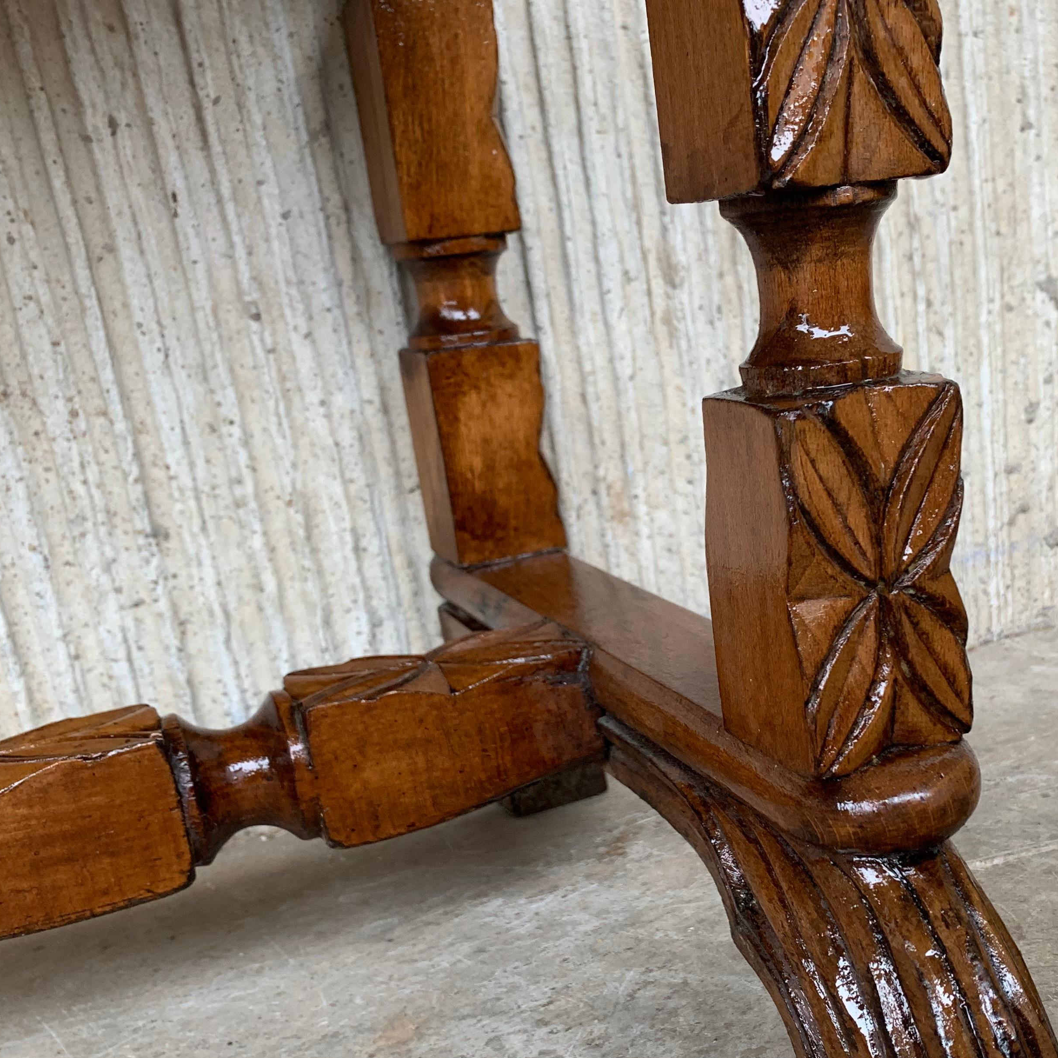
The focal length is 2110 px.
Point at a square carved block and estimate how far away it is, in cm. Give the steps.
Pixel: (838, 570)
Endpoints: (834, 389), (842, 772)
Apparent size = √((842 - 834)² + (772 - 389)²) = 383 px
Actual size ≈ 9.5 cm
Distance from the camera = focal length × actual size / apparent size = 2110 × 9.5 / 383 = 52.3 cm
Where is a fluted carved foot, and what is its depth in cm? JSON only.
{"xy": [901, 1028], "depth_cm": 53.3}
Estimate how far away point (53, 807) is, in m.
0.634
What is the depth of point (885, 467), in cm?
51.6
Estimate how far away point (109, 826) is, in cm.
64.2
